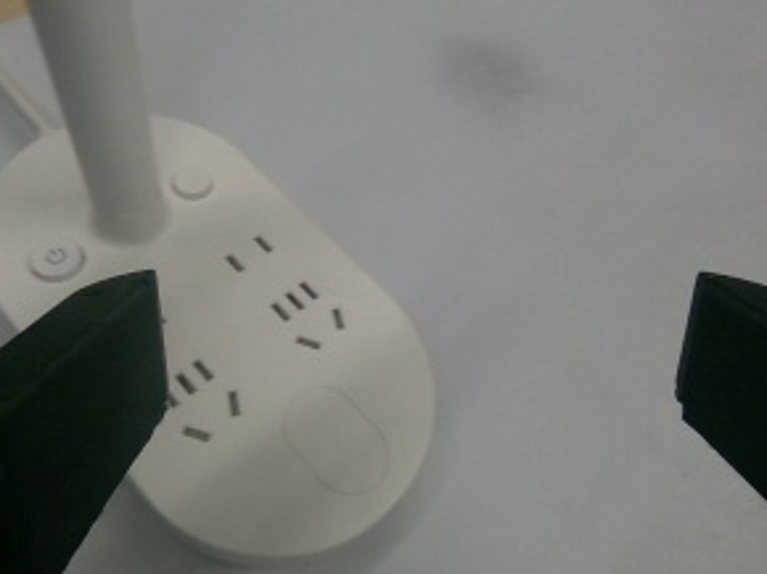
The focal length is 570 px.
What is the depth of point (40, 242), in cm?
18.8
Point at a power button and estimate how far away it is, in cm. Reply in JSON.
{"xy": [56, 260], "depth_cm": 18.4}
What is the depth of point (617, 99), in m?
0.34
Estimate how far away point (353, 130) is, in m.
0.28
